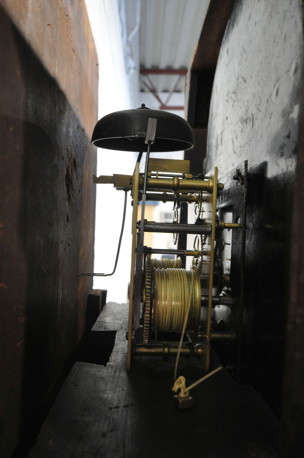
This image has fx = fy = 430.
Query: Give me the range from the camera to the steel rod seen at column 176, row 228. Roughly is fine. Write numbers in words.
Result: thirty-four centimetres
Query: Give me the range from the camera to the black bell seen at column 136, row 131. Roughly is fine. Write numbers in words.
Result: thirty-six centimetres
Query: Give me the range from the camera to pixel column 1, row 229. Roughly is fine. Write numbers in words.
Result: twenty-seven centimetres
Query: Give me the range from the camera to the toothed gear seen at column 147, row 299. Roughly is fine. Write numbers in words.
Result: thirty-three centimetres
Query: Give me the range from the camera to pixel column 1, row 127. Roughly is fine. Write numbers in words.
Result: twenty-seven centimetres
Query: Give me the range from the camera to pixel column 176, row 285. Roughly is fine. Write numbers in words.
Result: thirty-four centimetres
